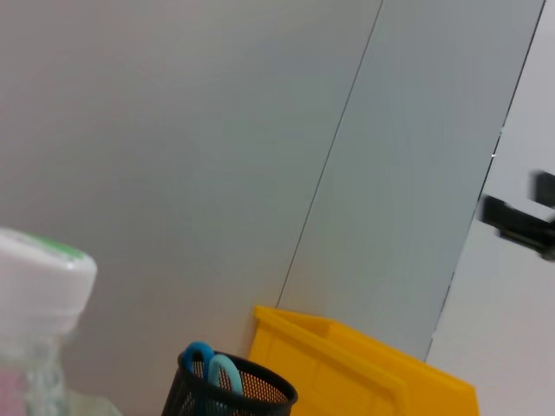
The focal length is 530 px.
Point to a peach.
not visible
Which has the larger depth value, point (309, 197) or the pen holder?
point (309, 197)
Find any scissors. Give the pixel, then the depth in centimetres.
(209, 364), 32.7 cm
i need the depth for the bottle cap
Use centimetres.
11.7 cm
